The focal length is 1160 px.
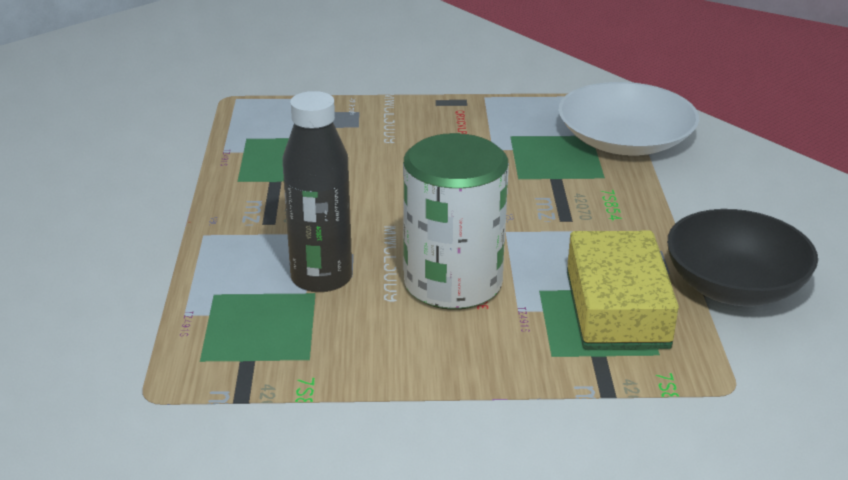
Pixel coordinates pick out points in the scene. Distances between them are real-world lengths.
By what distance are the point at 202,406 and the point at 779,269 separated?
438 mm

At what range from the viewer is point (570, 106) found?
1.07m

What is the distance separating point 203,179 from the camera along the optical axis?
100.1 cm

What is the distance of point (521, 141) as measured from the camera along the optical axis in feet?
3.48

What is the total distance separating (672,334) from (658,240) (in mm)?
140

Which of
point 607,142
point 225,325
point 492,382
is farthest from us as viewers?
point 607,142

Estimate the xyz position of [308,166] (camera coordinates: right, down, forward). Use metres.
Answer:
(-0.080, -0.051, 0.807)

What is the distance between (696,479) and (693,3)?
302.4cm

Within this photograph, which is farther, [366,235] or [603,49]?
[603,49]

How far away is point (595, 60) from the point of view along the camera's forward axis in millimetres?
3183

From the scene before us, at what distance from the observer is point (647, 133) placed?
3.498 feet

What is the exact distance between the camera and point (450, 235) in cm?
80.6

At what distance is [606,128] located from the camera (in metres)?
1.07

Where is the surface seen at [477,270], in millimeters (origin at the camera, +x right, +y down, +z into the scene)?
(38, 22, 827)

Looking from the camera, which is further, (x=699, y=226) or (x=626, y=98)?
(x=626, y=98)

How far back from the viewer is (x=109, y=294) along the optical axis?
86.2 cm

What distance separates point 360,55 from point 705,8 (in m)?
2.51
